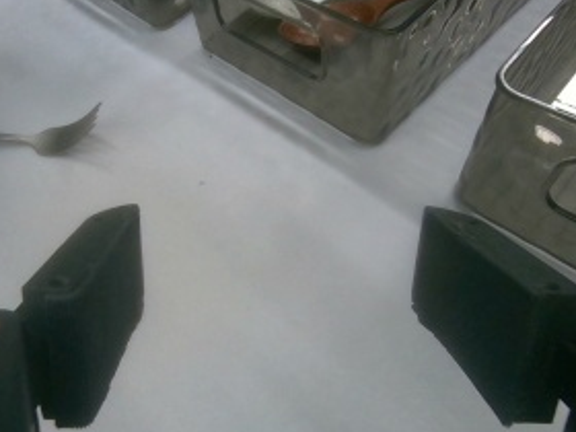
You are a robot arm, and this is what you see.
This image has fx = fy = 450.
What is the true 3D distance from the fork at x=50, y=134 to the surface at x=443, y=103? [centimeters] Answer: around 24.4 centimeters
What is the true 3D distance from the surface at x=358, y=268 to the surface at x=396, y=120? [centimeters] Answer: around 8.7 centimeters
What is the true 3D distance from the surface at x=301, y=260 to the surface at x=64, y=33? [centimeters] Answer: around 26.7 centimeters
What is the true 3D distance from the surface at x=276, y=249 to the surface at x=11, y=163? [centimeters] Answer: around 18.2 centimeters
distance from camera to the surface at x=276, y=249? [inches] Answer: around 8.9 inches
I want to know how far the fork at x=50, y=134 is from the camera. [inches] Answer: around 10.8 inches
